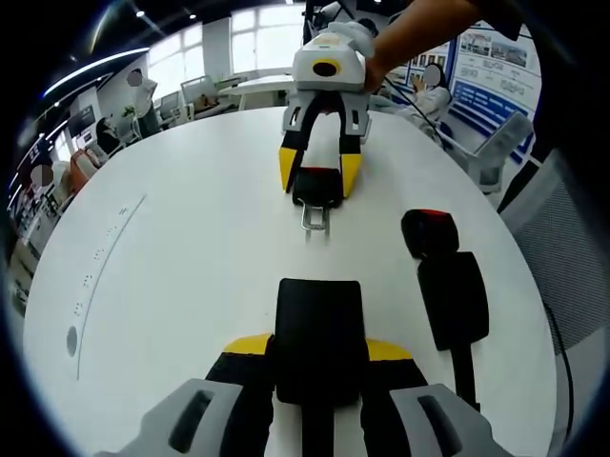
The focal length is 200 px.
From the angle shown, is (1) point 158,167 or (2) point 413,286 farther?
(1) point 158,167

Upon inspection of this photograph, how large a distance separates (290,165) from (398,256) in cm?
14.9

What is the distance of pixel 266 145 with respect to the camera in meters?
0.316

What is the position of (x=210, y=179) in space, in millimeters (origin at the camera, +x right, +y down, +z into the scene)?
(-147, -95, 248)

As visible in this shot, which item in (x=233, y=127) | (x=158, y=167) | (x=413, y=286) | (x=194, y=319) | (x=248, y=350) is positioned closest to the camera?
(x=248, y=350)

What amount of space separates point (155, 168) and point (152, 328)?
0.345 metres

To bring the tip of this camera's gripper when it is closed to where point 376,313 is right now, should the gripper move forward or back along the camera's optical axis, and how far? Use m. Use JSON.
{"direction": "forward", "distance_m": 0.022}

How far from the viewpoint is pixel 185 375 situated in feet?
0.326

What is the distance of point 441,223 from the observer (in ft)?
0.519

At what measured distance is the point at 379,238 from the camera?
0.183 metres

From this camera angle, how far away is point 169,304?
13.3 centimetres

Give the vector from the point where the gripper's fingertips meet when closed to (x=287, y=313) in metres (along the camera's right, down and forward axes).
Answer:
(-0.018, -0.022, -0.010)

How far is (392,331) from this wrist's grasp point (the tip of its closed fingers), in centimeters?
5.3

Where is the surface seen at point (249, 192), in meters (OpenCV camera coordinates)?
(-0.077, -0.064, 0.224)

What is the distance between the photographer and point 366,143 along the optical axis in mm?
332

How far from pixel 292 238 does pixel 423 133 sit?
1.659 feet

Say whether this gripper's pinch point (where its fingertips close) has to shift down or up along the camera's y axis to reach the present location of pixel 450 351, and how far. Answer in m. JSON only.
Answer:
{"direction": "down", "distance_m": 0.021}

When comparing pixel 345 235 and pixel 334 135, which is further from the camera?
pixel 334 135

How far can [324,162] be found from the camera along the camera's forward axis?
0.899 ft

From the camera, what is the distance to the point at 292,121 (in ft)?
0.680

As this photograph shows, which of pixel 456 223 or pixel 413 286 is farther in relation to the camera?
pixel 456 223

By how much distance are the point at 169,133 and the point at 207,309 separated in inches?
26.05

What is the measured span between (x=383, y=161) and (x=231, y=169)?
0.233 meters

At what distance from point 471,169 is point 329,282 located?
1004 mm

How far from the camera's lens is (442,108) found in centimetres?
77.1

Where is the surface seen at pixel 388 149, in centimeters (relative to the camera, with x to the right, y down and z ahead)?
(13.4, -17.5, 32.0)

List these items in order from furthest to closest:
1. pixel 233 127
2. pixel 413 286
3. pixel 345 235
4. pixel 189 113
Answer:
pixel 189 113
pixel 233 127
pixel 345 235
pixel 413 286
